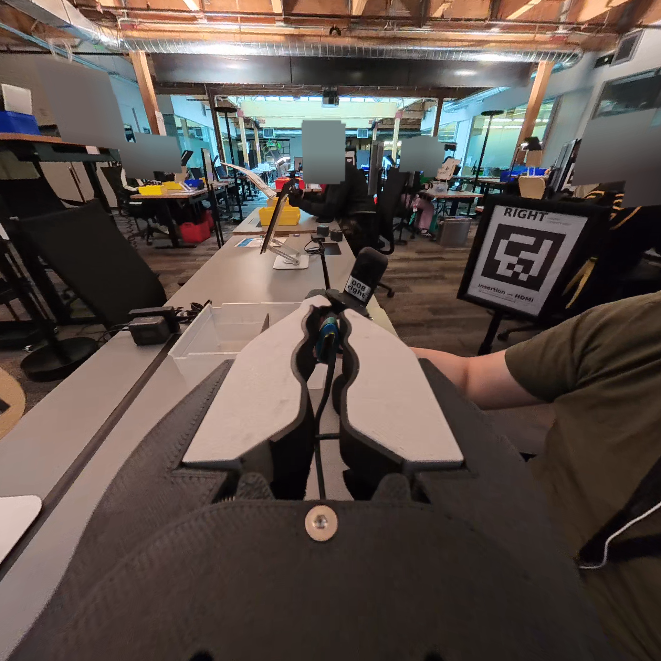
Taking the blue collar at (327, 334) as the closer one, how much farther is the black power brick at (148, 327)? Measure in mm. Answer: Approximately 552 millimetres.
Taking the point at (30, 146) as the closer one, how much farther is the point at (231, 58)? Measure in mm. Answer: Approximately 3071 millimetres.
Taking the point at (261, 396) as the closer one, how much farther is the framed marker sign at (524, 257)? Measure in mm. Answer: Approximately 658 millimetres.
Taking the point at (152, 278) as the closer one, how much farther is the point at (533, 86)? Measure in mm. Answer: Approximately 3729 millimetres.
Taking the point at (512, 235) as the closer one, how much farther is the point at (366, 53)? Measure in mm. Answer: Approximately 3735 millimetres.
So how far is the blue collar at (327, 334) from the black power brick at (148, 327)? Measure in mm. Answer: Just about 709 millimetres.
